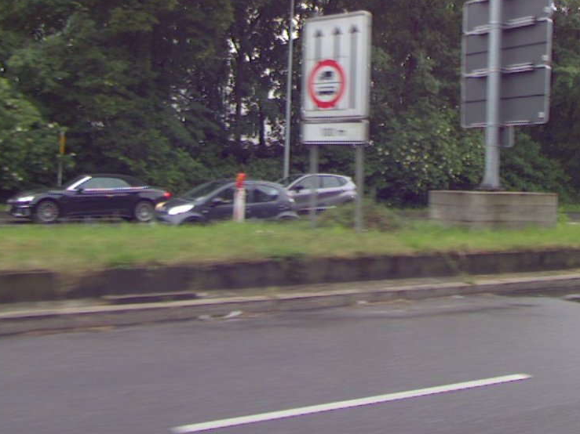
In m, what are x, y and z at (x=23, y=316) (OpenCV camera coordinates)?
(-2.66, 0.95, 7.79)

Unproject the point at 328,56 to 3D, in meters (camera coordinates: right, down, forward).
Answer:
(0.61, -2.47, 12.24)

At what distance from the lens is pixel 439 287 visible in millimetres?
10344

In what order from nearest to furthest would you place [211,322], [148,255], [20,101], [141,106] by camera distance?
[211,322]
[148,255]
[20,101]
[141,106]

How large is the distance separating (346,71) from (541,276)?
4.20m

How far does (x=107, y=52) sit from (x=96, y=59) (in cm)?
94

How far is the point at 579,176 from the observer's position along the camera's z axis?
43480mm

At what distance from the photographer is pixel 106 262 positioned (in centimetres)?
883

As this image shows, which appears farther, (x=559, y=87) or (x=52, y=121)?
(x=559, y=87)

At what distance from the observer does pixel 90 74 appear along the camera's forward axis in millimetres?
28290

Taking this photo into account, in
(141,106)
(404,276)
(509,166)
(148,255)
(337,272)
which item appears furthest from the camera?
(509,166)

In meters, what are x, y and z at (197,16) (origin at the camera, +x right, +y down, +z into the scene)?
(-3.53, -7.40, 29.31)

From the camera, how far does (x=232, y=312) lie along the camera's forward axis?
8.74 meters

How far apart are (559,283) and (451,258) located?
173 centimetres

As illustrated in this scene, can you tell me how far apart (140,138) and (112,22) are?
4.37 meters

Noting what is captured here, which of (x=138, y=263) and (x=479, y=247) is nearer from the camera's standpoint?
(x=138, y=263)

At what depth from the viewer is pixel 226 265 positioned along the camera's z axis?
9.45 m

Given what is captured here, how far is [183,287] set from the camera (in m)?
9.06

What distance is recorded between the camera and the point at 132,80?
29618mm

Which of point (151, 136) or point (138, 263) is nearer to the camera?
point (138, 263)

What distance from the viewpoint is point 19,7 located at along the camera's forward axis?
98.3ft

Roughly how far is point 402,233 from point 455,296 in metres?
1.38

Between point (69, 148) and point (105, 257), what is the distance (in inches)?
878
